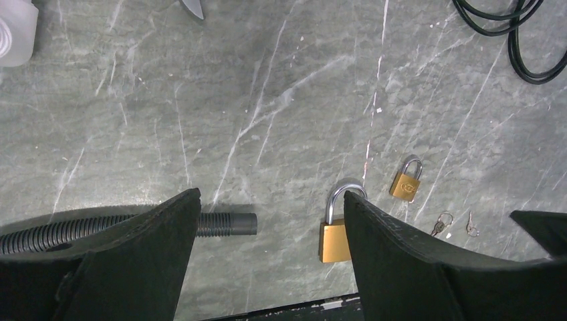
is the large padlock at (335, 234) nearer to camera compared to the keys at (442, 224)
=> yes
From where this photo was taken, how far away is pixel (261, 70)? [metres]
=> 0.294 m
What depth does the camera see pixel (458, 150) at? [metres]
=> 0.412 m
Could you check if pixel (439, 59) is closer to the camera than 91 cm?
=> yes
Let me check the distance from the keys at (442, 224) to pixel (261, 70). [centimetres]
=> 35.1 cm
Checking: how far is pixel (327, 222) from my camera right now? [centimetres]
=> 35.7 cm
